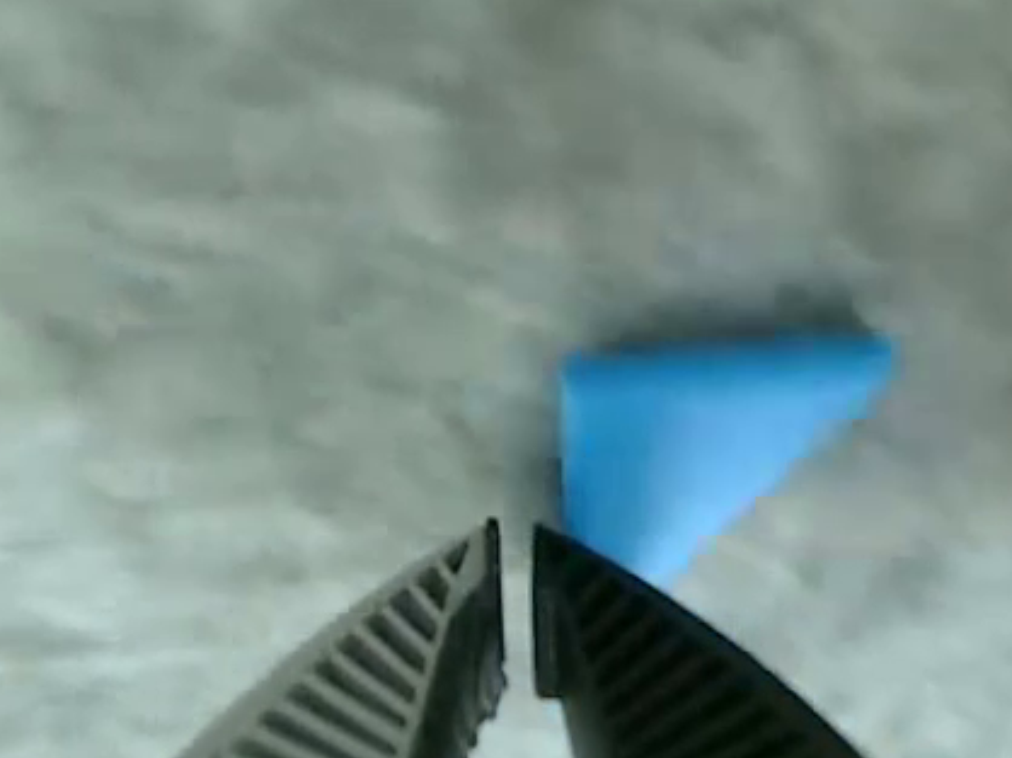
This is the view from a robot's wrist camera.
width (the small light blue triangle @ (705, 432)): 2 cm
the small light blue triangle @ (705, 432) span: 4 cm
